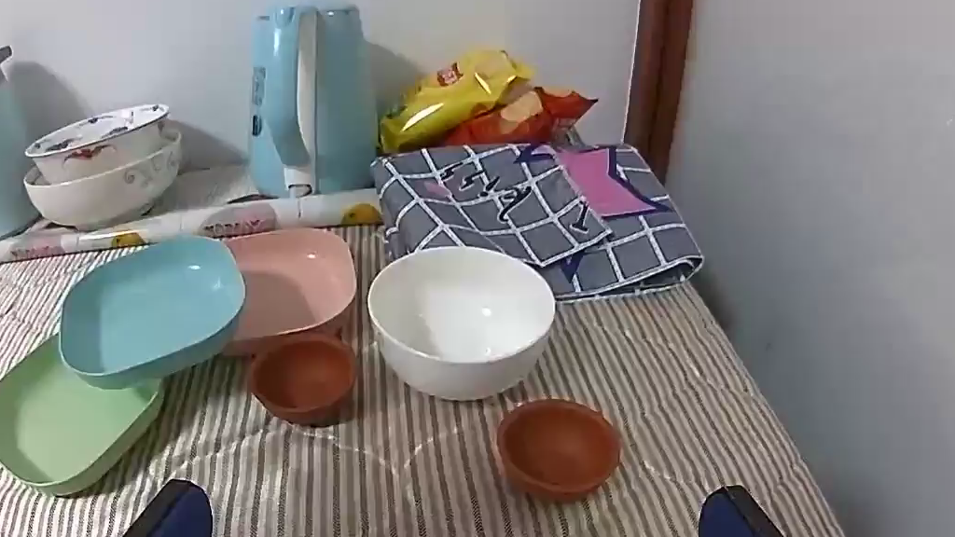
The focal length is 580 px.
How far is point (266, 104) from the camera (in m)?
0.522
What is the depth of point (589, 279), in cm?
48.1
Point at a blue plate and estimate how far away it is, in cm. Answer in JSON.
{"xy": [146, 315], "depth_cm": 38.9}
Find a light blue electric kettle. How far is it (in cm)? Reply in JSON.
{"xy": [312, 89], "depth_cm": 51.1}
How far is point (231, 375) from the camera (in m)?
0.393
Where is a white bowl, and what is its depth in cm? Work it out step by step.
Location: (463, 320)
Edge pixels: (372, 323), (552, 323)
Size in the image = 552 - 372 = 180 px
Actual size ≈ 11.7 cm
Depth = focal length × actual size / size in the image = 580 × 11.7 / 180 = 37.7 cm
